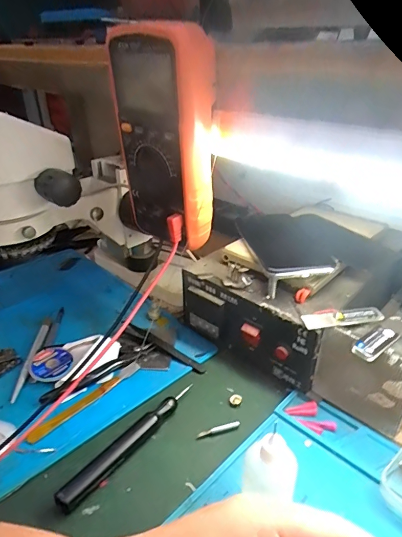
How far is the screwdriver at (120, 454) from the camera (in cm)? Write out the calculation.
Opposite edges: (60, 509), (191, 384)
Physical size parallel to the image plane ≈ 15.4 cm
Size in the image = √((191 − 60)² + (509 − 384)²) = 181 px
Focal length ≈ 400 px
Distance from the camera = focal length × physical size / size in the image = 400 × 15.4 / 181 = 34.0 cm
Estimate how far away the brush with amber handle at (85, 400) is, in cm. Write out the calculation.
Opposite edges: (27, 441), (138, 364)
Physical size parallel to the image plane ≈ 13.2 cm
Size in the image = √((138 − 27)² + (441 − 364)²) = 135 px
Distance from the camera = focal length × physical size / size in the image = 400 × 13.2 / 135 = 39.1 cm
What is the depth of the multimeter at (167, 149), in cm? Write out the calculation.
Opposite edges: (159, 20), (189, 249)
Physical size parallel to the image plane ≈ 20.1 cm
Size in the image = √((189 − 159)² + (249 − 20)²) = 231 px
Distance from the camera = focal length × physical size / size in the image = 400 × 20.1 / 231 = 34.8 cm
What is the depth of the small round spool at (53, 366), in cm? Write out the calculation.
Opposite edges: (30, 364), (72, 364)
Physical size parallel to the image plane ≈ 4.4 cm
Size in the image = 72 − 30 = 42 px
Distance from the camera = focal length × physical size / size in the image = 400 × 4.4 / 42 = 41.9 cm
